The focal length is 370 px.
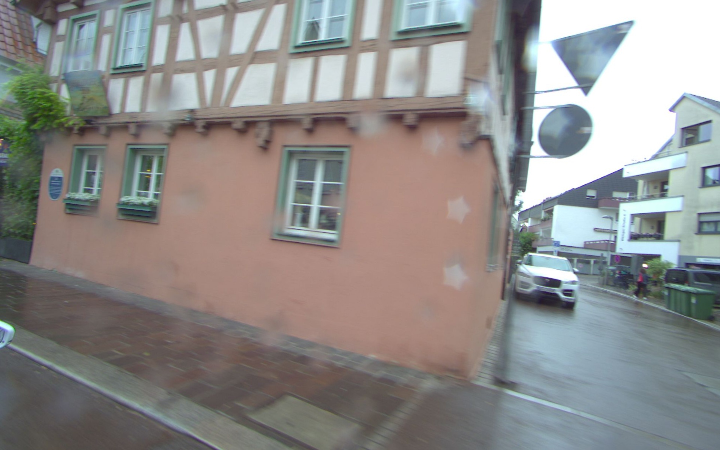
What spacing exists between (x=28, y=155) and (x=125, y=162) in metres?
2.57

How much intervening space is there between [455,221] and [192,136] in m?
4.45

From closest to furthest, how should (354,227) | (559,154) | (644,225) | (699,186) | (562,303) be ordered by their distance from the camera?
(559,154) < (354,227) < (562,303) < (699,186) < (644,225)

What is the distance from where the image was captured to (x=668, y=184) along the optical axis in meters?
27.5

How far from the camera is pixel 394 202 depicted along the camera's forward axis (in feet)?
15.2

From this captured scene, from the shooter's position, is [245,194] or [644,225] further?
[644,225]

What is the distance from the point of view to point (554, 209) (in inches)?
2102

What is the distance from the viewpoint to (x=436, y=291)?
434 cm

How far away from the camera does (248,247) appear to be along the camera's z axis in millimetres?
5477

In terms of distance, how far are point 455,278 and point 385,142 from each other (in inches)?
72.7

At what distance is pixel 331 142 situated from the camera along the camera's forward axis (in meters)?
5.03

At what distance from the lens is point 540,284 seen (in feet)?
39.5

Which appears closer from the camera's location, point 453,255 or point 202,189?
point 453,255

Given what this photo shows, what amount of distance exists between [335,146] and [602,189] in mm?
52579

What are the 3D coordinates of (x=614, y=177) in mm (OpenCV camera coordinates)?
(32037, -7066, 46999)

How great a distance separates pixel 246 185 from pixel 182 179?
1342 millimetres

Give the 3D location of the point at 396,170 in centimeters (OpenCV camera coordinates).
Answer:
(43, -78, 463)

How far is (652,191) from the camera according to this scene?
92.5 ft

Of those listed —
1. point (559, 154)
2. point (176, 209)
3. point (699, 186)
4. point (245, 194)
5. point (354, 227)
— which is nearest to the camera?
point (559, 154)

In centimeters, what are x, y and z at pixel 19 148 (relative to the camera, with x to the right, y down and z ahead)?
(-734, -178, 793)

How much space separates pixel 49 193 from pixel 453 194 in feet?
26.9

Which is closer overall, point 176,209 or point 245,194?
point 245,194

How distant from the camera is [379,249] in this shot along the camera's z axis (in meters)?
4.68
